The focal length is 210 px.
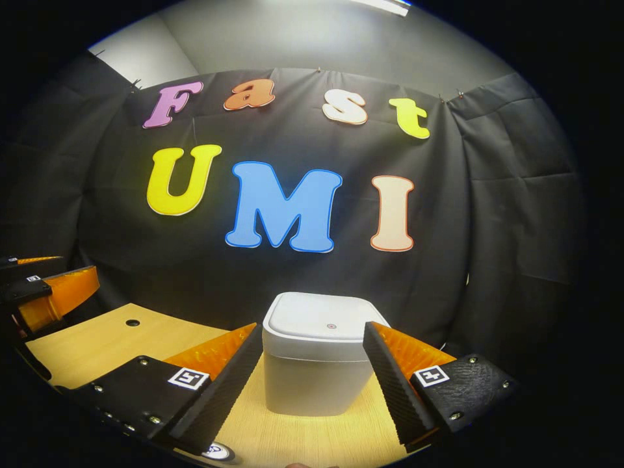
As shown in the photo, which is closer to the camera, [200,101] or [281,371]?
[281,371]

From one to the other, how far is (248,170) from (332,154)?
28.9 centimetres

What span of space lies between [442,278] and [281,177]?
0.74m

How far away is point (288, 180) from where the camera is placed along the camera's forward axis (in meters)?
0.64

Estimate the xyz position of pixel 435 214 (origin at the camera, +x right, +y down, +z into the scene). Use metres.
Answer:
(0.471, -0.089, 0.690)

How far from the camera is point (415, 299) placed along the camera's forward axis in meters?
0.68

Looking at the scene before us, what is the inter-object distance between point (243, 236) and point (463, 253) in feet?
2.77

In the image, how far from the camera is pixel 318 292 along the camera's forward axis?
25.75 inches

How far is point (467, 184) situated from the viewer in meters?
0.69

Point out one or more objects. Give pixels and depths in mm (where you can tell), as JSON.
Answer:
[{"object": "black cloth wall", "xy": [500, 214]}, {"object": "white garbage bin", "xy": [316, 364], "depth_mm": 233}]

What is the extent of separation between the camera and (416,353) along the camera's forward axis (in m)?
0.09

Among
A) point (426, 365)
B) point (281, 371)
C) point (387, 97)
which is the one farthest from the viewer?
point (387, 97)

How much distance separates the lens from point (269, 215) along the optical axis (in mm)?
631

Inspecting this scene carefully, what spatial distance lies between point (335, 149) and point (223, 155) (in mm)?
387

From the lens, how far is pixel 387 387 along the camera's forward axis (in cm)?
7.3

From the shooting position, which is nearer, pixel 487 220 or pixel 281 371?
pixel 281 371

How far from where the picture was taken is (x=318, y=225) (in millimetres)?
651

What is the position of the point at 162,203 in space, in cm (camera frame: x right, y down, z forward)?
(-52.5, -12.7, 58.2)
